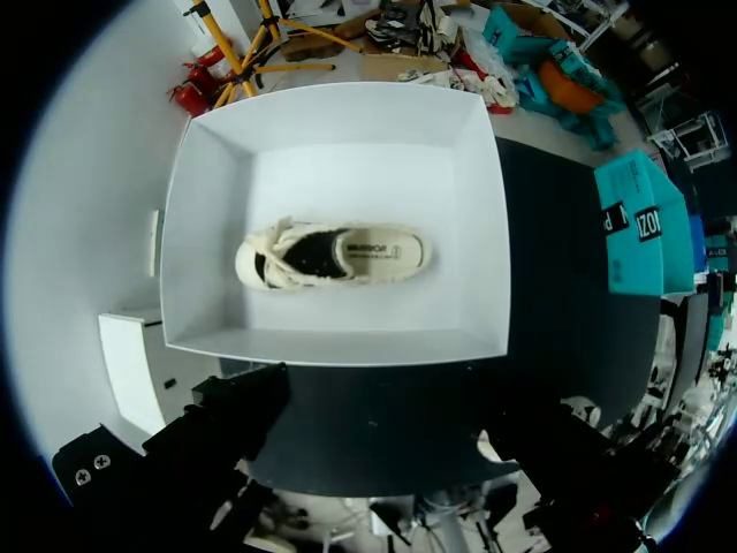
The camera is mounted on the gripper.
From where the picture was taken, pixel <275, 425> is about 342mm away.
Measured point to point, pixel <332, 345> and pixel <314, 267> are 91mm apart.
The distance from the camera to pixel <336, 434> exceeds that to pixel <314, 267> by 72mm.
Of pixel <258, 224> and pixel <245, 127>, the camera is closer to pixel <245, 127>.
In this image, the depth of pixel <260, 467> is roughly 343mm.
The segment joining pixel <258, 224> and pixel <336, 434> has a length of 363mm.
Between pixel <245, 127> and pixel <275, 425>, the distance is 477mm.
